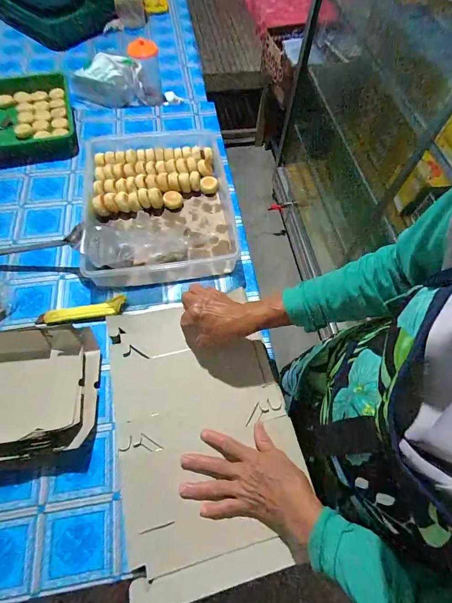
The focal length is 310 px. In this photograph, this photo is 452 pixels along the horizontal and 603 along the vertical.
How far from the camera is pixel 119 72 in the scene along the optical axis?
2.545ft

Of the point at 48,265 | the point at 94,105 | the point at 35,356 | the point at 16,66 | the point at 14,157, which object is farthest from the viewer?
the point at 16,66

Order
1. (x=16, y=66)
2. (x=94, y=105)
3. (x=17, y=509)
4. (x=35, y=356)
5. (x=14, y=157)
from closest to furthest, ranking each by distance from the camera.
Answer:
(x=17, y=509), (x=35, y=356), (x=14, y=157), (x=94, y=105), (x=16, y=66)

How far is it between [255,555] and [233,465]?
0.106m

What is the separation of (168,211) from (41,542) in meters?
0.573

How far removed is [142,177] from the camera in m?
0.662

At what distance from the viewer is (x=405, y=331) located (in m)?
0.222

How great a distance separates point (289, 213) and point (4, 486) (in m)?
1.302

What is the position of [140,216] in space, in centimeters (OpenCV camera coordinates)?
(-17.6, -17.6, 63.9)

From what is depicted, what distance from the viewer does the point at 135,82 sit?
0.800 metres

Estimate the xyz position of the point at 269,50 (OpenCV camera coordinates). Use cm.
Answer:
(18.2, -105.7, 130.8)

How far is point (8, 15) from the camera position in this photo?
1084mm

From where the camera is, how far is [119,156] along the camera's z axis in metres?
0.688

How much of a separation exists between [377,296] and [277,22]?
221.7 centimetres

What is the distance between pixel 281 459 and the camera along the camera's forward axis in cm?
42.2

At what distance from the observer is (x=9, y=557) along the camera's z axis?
0.394 meters

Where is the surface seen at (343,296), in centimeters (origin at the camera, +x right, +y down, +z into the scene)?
(14.8, -0.7, 39.2)

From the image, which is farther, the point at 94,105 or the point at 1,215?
the point at 94,105

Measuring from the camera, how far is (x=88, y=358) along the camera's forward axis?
0.502 meters

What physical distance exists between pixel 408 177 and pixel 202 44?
4.175 feet

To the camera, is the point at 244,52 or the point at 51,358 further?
the point at 244,52

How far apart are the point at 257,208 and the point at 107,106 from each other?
0.913m

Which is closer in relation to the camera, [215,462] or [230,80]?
[215,462]
